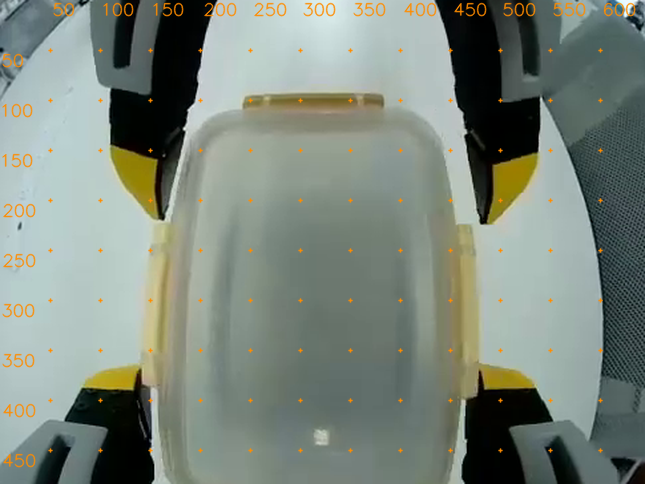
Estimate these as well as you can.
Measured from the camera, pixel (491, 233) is 16.6 centimetres away.
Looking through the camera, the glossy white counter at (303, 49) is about 22.4 centimetres away.
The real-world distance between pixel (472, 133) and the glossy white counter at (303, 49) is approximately 21.6 centimetres.
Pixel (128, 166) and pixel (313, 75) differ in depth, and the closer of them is pixel (128, 166).
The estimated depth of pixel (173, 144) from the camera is 8.4 centimetres.
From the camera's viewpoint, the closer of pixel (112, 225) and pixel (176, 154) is pixel (176, 154).
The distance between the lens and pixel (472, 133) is 8.2 centimetres.
